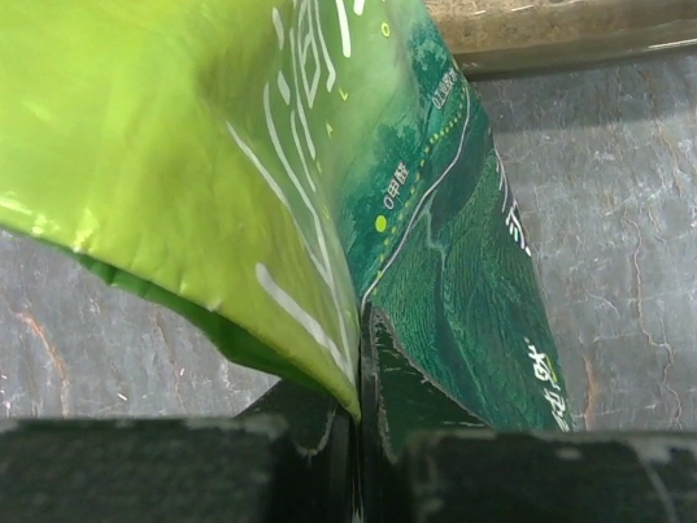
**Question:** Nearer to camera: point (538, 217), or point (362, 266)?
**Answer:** point (362, 266)

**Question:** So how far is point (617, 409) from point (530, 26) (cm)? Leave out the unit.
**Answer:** 20.4

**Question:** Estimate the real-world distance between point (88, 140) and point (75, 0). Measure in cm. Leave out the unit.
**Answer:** 2.0

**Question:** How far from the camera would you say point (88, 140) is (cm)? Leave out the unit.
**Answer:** 6.4

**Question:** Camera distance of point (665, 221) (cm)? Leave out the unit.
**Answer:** 28.6

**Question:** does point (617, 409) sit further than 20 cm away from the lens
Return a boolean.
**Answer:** true

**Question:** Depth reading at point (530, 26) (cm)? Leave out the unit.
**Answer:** 23.6

